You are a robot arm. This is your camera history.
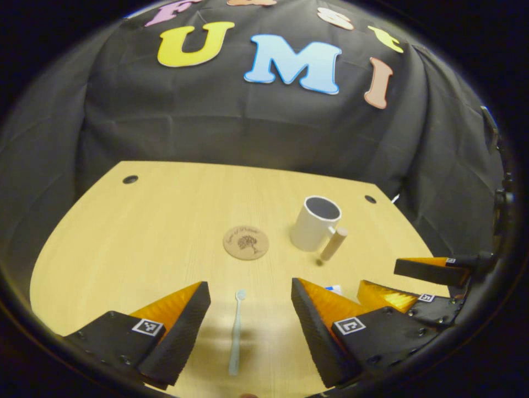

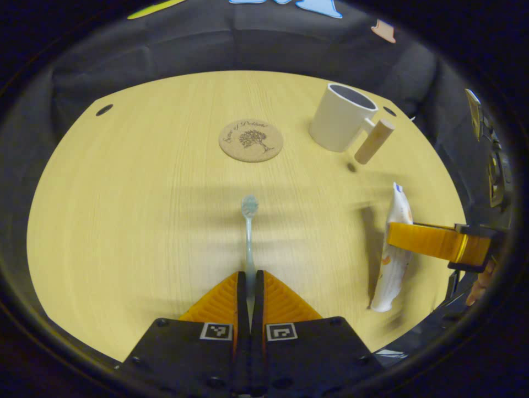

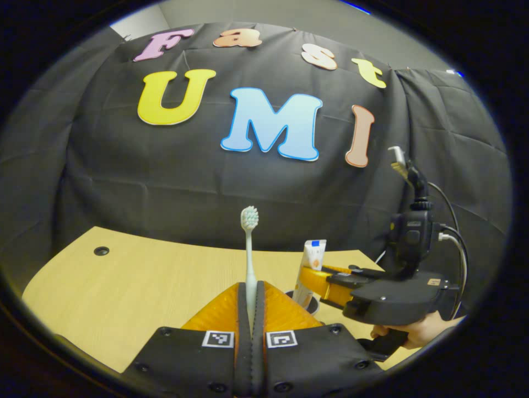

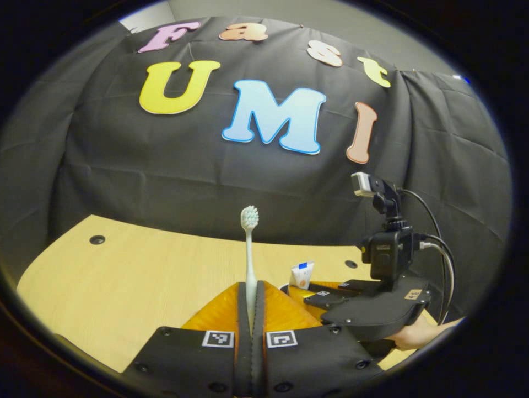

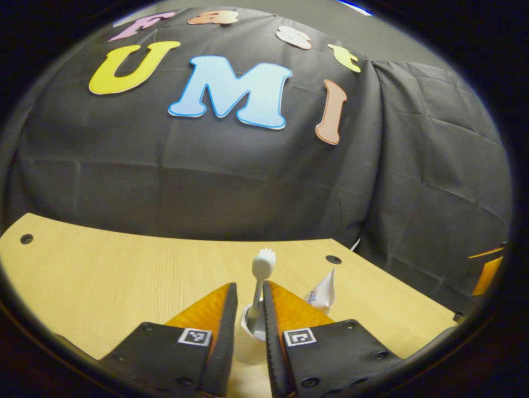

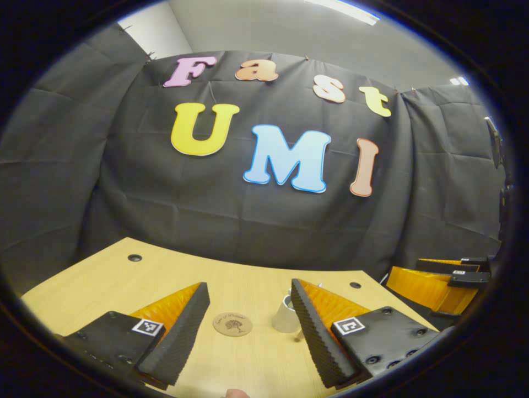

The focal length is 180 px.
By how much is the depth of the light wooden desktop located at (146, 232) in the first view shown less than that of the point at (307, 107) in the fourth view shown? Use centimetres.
33.9 centimetres
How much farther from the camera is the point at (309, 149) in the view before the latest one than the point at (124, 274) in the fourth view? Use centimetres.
36.2 centimetres
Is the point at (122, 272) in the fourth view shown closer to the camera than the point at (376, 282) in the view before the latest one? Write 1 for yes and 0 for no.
1
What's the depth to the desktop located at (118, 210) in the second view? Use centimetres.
17.4 centimetres
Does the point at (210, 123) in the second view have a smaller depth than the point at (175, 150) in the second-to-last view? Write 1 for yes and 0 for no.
1
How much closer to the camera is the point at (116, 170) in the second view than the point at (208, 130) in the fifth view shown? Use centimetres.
29.7 centimetres
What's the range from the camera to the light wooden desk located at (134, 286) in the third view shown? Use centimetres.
29.9 centimetres
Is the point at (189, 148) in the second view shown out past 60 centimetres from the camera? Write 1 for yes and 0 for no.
0
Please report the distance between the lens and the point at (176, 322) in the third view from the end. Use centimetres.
23.1 centimetres
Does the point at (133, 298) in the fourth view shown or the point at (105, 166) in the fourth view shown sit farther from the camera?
the point at (105, 166) in the fourth view shown
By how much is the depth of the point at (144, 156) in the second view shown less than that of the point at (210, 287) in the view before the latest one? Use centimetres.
7.9 centimetres
